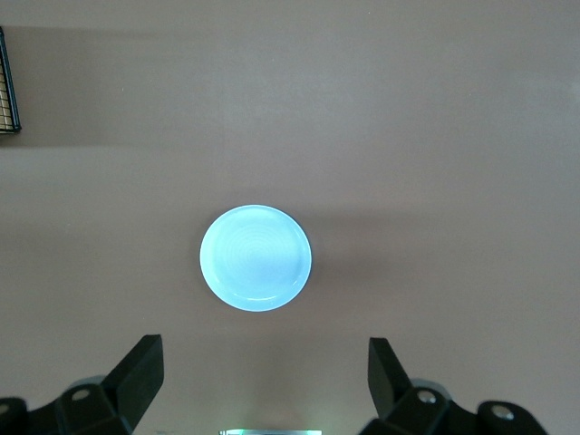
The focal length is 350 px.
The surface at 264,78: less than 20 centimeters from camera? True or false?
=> false
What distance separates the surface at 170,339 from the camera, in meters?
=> Depth: 0.635 meters.
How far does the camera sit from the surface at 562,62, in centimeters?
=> Roughly 53.8 centimeters from the viewpoint.
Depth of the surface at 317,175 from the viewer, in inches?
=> Its depth is about 22.6 inches.
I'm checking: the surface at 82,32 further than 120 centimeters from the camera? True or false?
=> false
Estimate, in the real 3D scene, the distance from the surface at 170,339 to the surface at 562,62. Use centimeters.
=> roughly 79.3 centimeters
